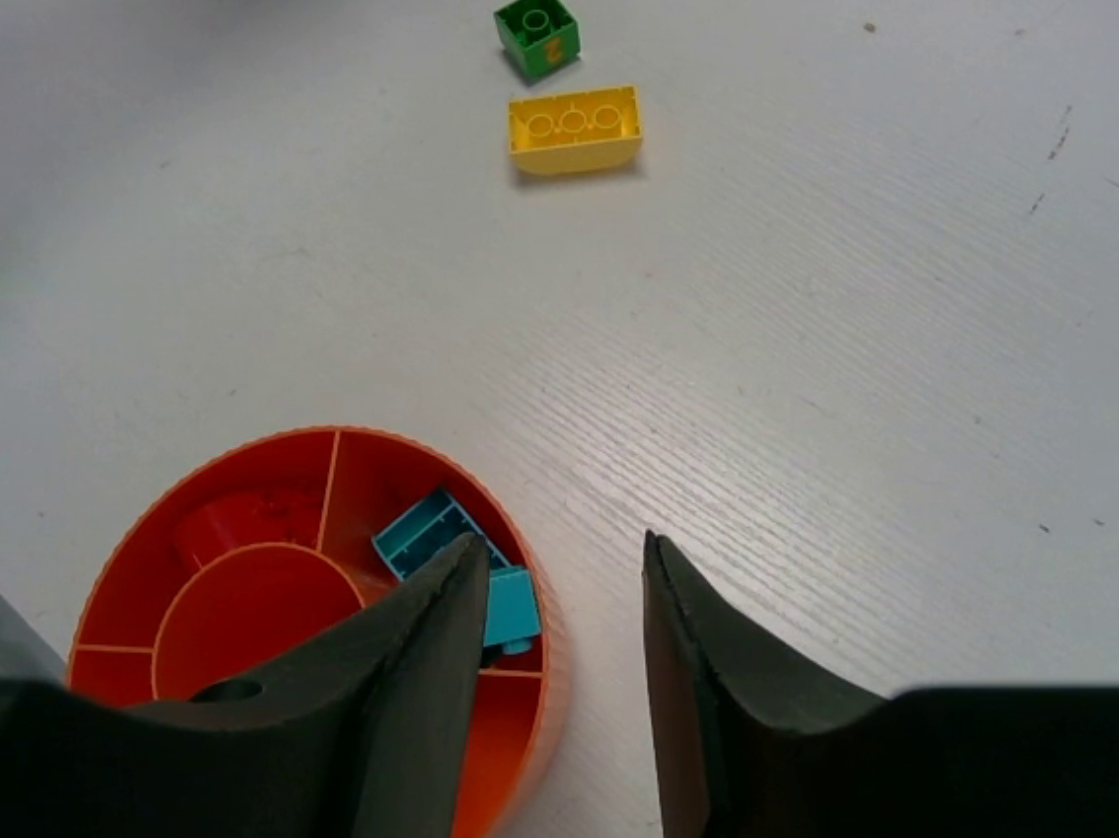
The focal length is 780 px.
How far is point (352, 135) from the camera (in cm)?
40.2
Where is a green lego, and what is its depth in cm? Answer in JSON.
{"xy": [537, 32], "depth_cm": 38.7}
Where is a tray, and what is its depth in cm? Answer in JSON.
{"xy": [387, 474], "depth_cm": 26.8}
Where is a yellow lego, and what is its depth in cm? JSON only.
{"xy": [577, 131], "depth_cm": 36.5}
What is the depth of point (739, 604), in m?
0.315
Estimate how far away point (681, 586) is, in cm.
11.3
